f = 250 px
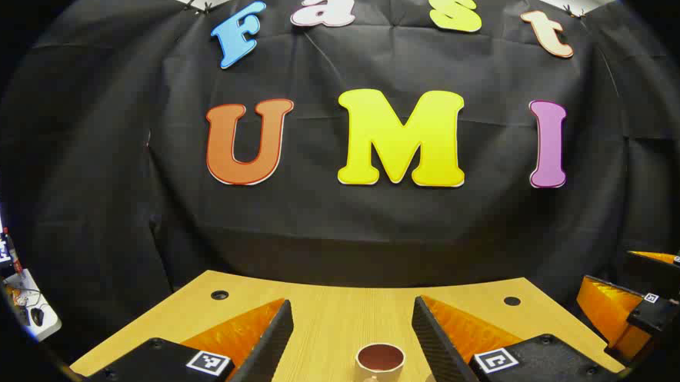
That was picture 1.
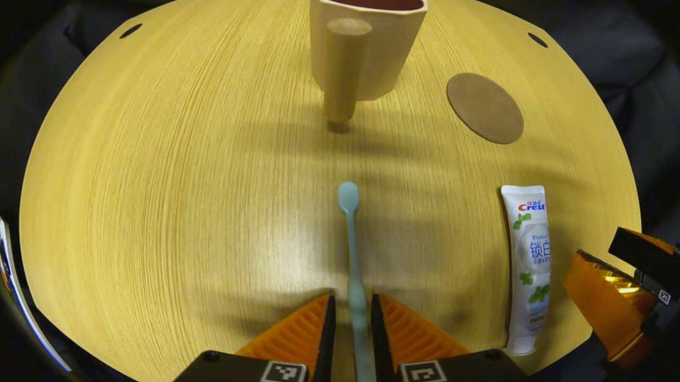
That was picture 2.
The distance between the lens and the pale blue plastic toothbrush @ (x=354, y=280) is 13 cm.
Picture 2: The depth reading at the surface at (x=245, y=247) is 14 cm.
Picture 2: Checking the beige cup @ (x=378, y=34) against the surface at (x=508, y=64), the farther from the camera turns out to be the surface at (x=508, y=64).
